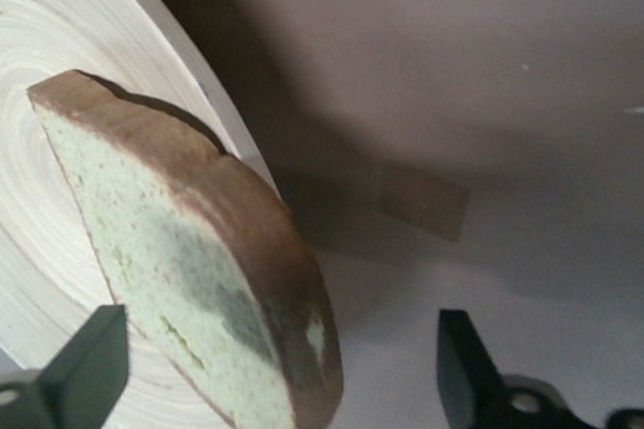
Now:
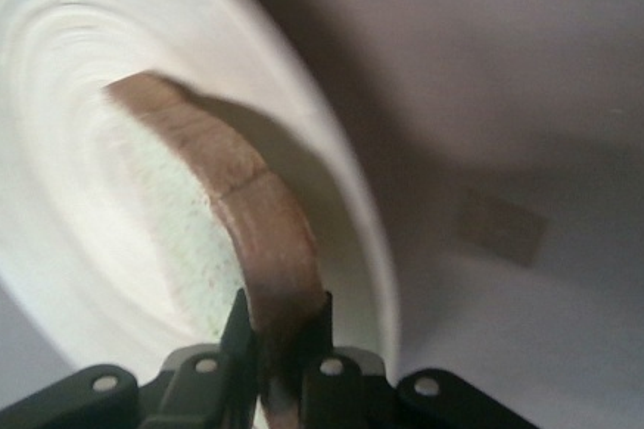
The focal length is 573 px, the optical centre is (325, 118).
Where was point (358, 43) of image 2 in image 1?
[267, 13]
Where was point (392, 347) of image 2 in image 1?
hidden
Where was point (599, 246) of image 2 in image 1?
[521, 215]
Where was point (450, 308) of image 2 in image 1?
[383, 290]
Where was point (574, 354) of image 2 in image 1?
[507, 331]
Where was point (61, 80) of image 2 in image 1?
out of view
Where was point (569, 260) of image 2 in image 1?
[494, 231]
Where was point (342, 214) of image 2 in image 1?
hidden
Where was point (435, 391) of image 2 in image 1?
on the gripper
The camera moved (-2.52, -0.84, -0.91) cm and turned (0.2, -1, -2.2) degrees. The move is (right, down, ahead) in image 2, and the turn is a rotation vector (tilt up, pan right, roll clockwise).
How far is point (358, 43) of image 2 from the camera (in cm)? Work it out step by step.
Match in image 1: (267, 13)
Lens distortion: small
With the camera's turn undone = (267, 13) rotated by (-0.2, 1, 2.2) degrees = (281, 13)
Shift in x = 281 - 358 = -77 px
Pixels from centre = 281 - 325 = -44 px
Depth = (focal length * move right - pixels from centre * move ahead) / shift = (573 * (-2.52) - (-44) * (-0.91)) / (-77) = (-1443.96 - 40.04) / (-77) = -1484 / (-77) = 19.3 cm
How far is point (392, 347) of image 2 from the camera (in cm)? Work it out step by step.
Match in image 1: hidden, so can't triangulate
Depth by eye: about 23.1 cm
